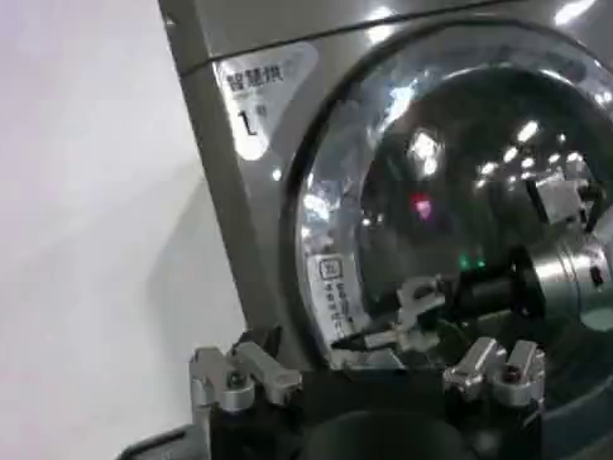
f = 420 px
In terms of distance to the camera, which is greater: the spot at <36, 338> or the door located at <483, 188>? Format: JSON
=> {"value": "spot at <36, 338>"}
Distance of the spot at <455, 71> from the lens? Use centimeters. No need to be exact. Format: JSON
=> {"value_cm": 53}
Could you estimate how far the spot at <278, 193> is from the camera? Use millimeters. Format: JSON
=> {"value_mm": 508}
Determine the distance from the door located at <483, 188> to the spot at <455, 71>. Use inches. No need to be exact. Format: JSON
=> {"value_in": 6}
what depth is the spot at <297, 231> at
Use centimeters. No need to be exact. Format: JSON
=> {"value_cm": 51}
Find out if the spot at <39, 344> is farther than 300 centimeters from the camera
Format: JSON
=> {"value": false}
